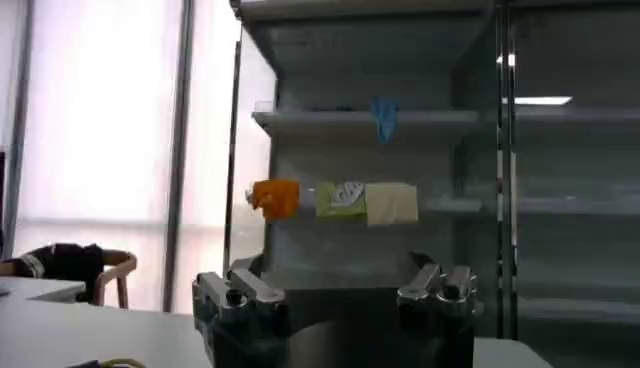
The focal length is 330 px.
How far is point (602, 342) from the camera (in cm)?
111.1
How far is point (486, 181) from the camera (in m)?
1.185
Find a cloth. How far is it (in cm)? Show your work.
Location: (392, 197)
Endpoints: (366, 205), (417, 201)
Span in pixels = √((417 − 366)² + (205 − 201)²) = 51 px
Actual span ≈ 19.2 cm
Depth = focal length × actual span ÷ span in pixels = 330 × 19.2 ÷ 51 = 124.2 cm
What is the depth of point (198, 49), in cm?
207.5
